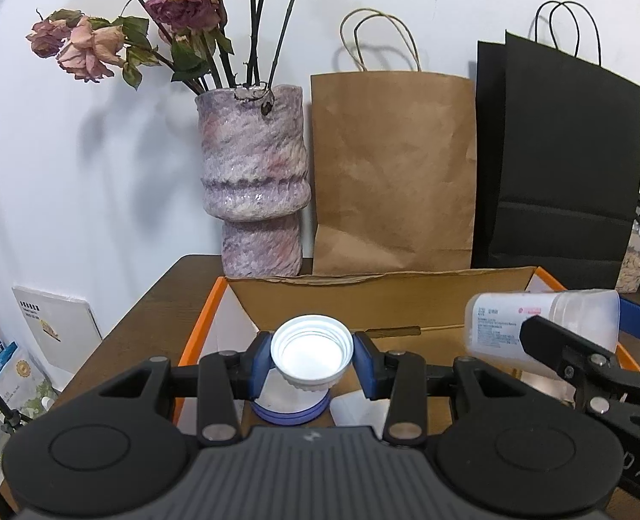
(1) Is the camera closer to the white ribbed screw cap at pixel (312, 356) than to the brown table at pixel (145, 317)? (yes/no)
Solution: Yes
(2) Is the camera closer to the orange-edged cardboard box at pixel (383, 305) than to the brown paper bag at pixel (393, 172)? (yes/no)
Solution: Yes
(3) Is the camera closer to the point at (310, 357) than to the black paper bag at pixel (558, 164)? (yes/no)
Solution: Yes
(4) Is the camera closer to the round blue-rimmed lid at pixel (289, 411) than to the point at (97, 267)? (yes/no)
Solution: Yes
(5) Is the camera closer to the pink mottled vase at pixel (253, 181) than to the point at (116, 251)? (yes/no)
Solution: Yes
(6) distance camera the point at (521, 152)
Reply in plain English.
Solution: Relative to the camera, the point at (521, 152) sits at a depth of 28.7 centimeters.
